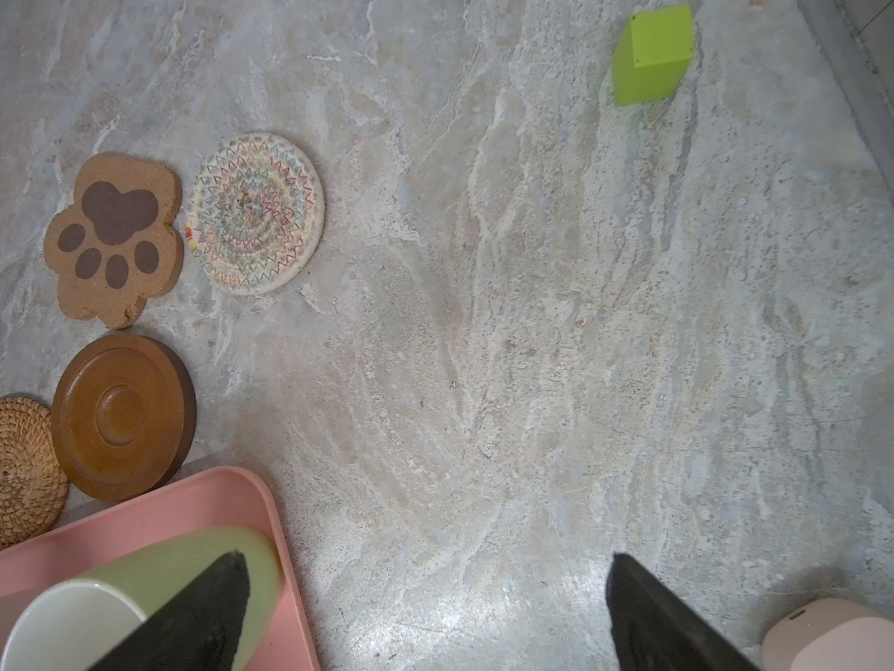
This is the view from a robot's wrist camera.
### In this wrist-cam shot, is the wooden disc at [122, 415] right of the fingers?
No

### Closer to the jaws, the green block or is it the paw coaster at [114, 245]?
The green block

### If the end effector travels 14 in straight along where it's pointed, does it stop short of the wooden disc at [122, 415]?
No

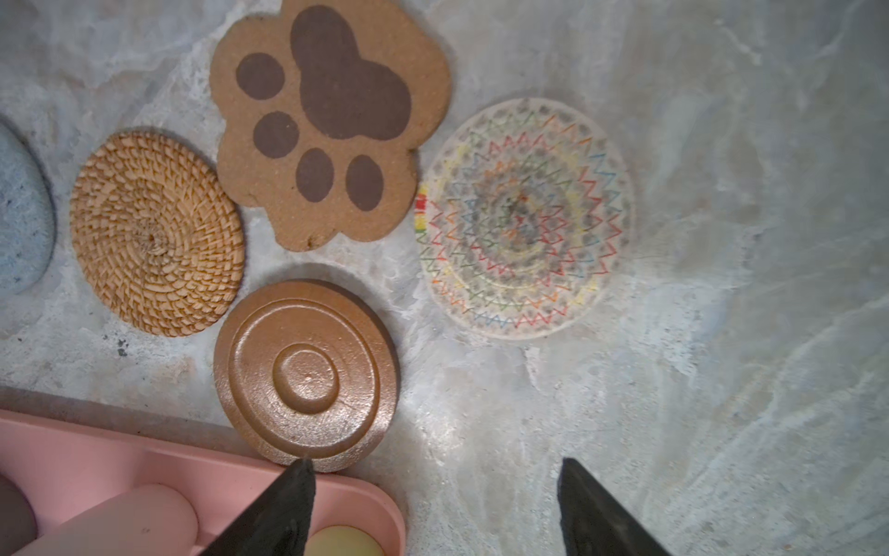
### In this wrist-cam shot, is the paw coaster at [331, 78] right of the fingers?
No

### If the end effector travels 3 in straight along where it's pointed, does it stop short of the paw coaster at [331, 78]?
Yes

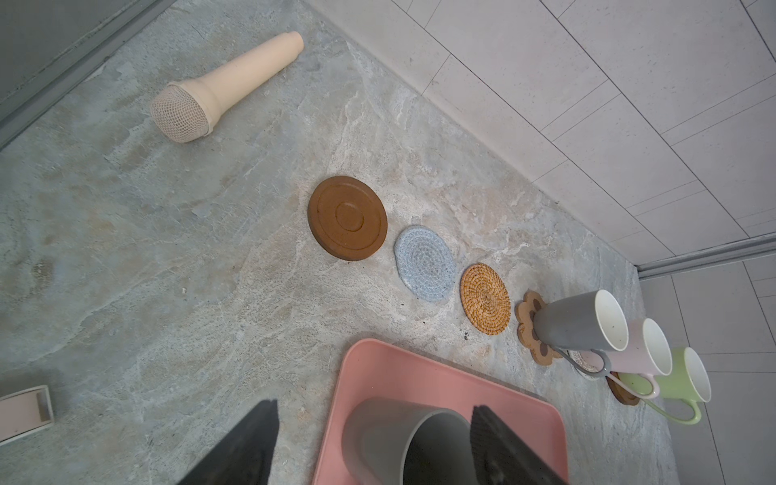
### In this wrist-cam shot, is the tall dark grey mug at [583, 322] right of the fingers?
Yes

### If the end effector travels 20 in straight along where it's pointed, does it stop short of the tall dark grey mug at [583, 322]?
No

